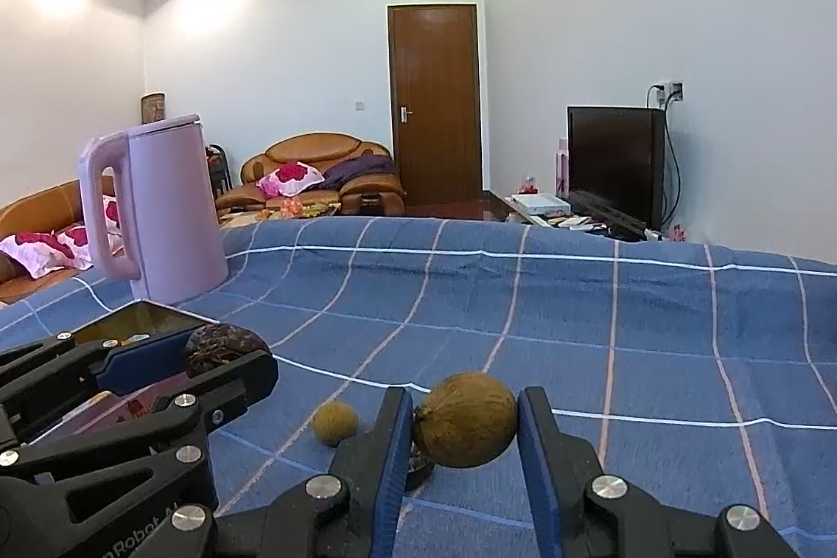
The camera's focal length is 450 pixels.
5 centimetres wide hole, the yellow-green fruit at (465,422) pass or not
A: Yes
B: No
Answer: A
In this picture, how far from the camera is the small round brownish-yellow fruit at (334,422)?
A: 44.1 centimetres
B: 24.7 centimetres
C: 13.8 centimetres
Answer: B
the depth at the yellow-green fruit at (465,422)?
A: 7.6 centimetres
B: 11.2 centimetres
Answer: B
